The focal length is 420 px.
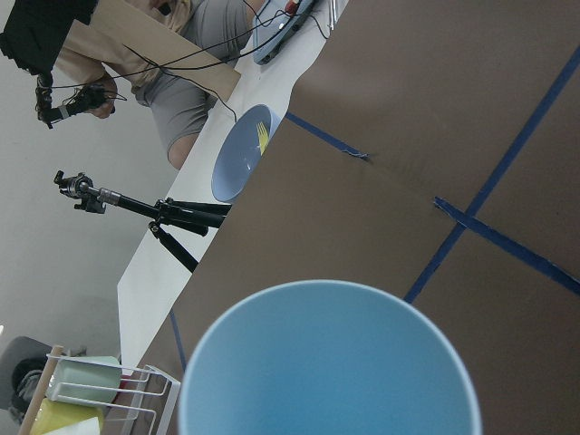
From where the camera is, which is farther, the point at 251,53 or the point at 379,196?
the point at 251,53

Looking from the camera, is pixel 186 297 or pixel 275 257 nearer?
pixel 275 257

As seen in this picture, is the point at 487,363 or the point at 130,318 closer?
the point at 487,363

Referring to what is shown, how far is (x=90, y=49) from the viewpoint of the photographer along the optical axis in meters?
1.44

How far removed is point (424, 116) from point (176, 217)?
1.551ft

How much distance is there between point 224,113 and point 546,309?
1055 millimetres

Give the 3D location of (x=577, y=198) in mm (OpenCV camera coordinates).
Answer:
(199, -14, 290)

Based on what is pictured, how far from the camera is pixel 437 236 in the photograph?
0.37 m

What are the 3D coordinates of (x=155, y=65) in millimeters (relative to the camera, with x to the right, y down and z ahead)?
(-364, -415, 1136)

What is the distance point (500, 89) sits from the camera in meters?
0.37

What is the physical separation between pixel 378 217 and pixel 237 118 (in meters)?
0.77

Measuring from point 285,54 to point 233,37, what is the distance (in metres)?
0.45

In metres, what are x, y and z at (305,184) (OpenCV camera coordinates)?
(0.021, -0.046, 0.560)

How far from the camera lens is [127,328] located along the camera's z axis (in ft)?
3.94

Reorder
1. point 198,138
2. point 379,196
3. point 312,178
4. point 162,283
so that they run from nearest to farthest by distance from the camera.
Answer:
point 379,196, point 312,178, point 162,283, point 198,138

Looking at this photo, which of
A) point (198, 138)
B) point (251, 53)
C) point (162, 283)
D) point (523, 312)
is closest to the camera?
point (523, 312)

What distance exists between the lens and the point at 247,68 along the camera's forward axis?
3.865 ft

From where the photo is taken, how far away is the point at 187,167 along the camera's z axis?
1309 millimetres

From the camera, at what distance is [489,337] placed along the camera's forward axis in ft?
1.00

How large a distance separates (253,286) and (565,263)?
38.0 centimetres

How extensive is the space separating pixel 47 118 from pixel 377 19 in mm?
980

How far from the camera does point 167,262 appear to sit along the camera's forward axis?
114.4 centimetres

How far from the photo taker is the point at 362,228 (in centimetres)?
44.7
